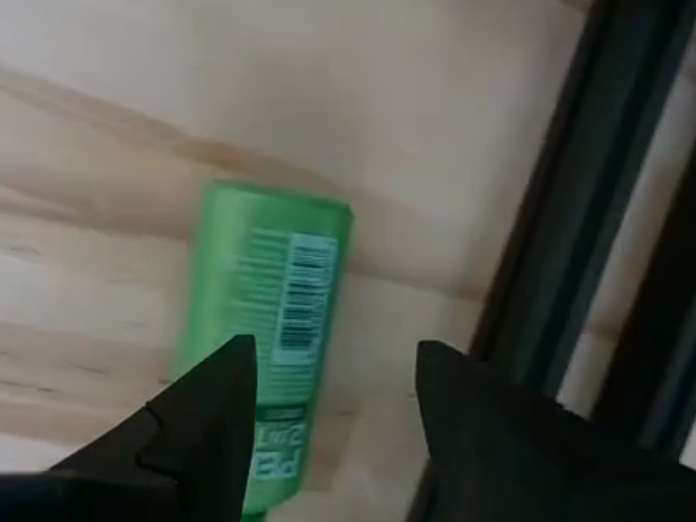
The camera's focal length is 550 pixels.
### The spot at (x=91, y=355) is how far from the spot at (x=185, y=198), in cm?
5.0

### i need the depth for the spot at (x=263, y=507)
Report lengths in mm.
144

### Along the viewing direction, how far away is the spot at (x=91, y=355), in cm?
14.3

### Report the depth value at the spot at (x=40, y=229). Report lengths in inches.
5.3

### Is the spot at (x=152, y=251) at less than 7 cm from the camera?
No

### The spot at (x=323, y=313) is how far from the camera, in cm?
14.3

